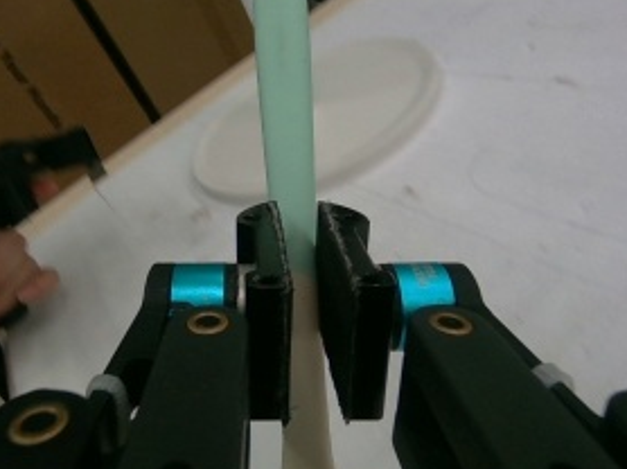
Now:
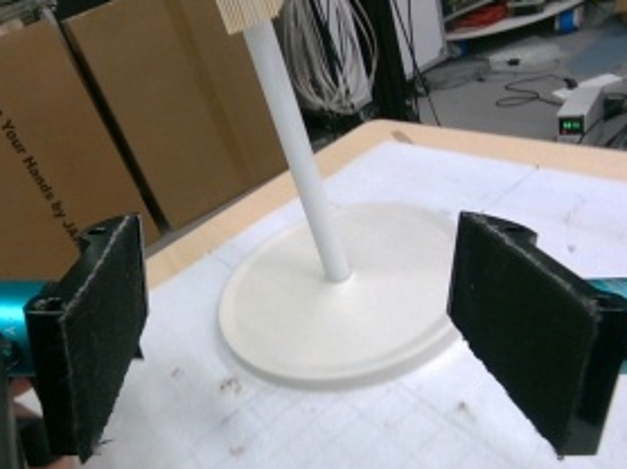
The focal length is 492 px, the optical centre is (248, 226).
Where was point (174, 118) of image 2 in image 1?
[172, 33]
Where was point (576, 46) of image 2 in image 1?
out of view
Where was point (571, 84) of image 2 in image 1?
out of view
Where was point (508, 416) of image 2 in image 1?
[450, 189]
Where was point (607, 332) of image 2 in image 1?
on the gripper
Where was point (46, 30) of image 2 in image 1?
out of view
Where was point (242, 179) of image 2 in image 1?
hidden
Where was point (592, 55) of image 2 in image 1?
out of view
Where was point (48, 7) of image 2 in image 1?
out of view
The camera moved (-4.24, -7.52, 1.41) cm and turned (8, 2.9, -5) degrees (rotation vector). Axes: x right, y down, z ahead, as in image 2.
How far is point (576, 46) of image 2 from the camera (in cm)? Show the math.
Same point in image 1: out of view, so can't triangulate
Estimated depth ≈ 225.9 cm
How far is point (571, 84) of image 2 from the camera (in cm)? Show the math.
Same point in image 1: out of view, so can't triangulate
Estimated depth ≈ 190.3 cm
